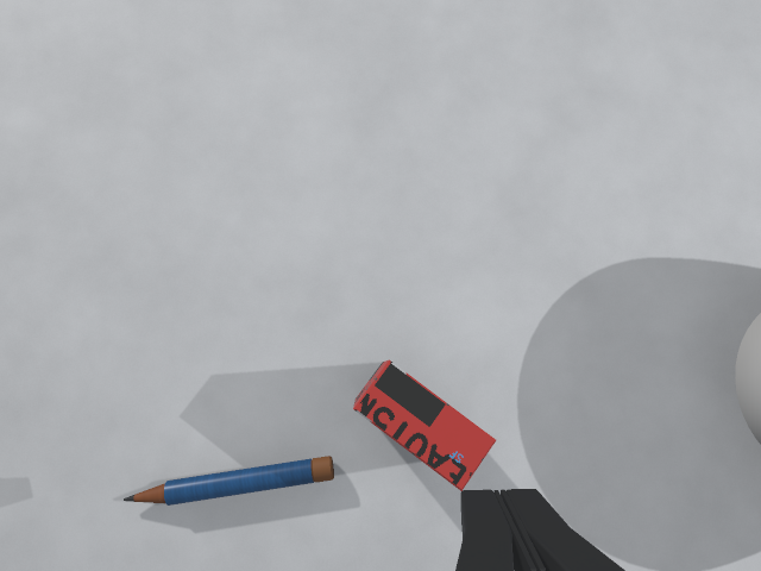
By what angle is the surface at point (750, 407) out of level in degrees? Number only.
75

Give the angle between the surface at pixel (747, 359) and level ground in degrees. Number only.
75

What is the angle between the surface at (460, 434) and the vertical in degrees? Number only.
90

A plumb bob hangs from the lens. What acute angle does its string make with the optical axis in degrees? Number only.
9

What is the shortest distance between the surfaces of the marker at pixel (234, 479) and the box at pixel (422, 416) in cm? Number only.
3

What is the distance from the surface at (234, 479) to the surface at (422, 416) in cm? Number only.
13

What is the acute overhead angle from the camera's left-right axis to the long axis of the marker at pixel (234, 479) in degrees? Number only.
8

